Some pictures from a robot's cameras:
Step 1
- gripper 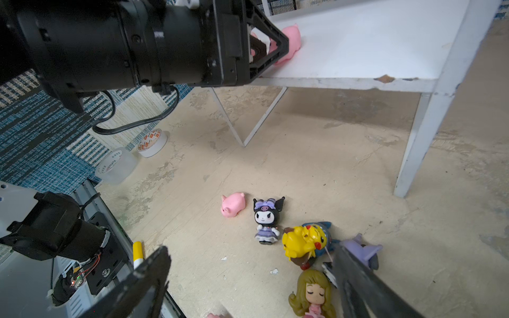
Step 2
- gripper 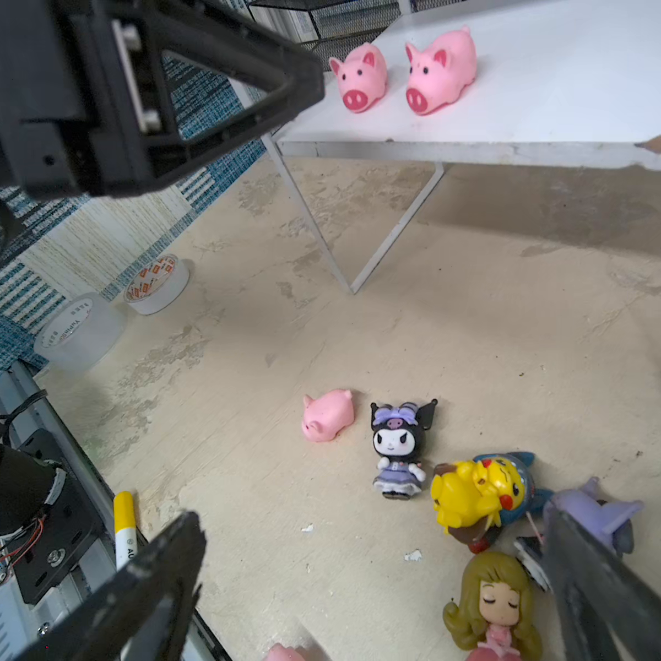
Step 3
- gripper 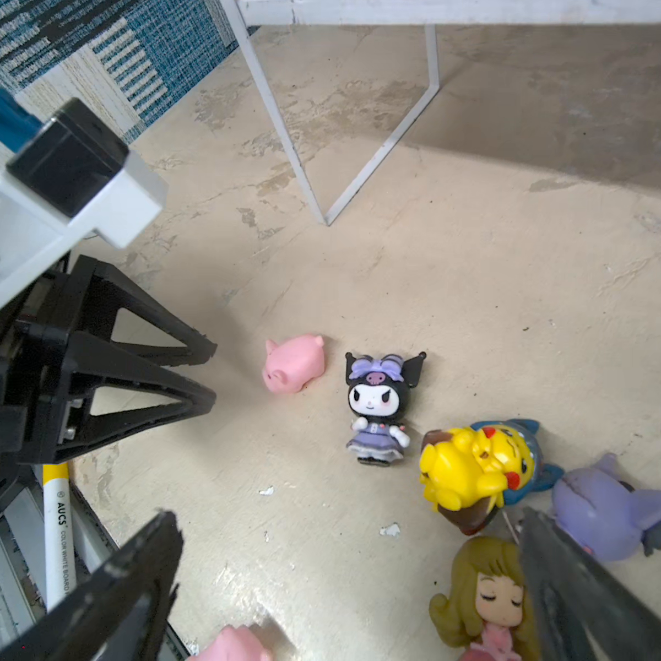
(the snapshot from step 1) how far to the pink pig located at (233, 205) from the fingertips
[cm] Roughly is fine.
21
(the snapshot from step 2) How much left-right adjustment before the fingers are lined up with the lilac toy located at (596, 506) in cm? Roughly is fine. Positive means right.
12
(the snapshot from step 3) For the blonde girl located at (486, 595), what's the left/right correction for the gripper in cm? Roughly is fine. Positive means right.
6
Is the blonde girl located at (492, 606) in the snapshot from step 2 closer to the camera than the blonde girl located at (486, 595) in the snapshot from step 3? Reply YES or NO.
NO
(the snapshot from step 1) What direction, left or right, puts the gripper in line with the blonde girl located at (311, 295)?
right
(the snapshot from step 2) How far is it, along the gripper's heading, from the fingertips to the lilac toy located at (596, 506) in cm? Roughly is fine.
7
